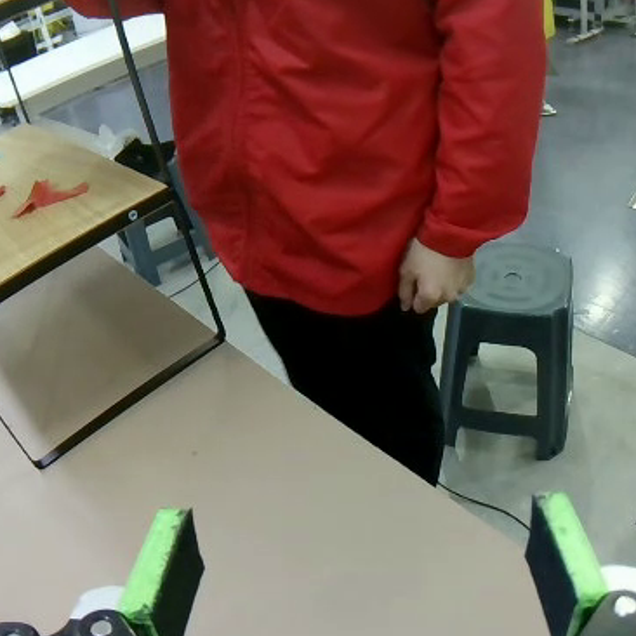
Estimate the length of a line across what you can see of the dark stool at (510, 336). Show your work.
Real span: about 44.2 cm
Edge pixels: (500, 432), (521, 242)
Span in the image = sqrt((521 - 500)^2 + (432 - 242)^2) = 191 px
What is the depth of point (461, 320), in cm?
130.1
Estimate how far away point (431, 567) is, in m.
0.374
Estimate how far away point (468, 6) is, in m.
0.451
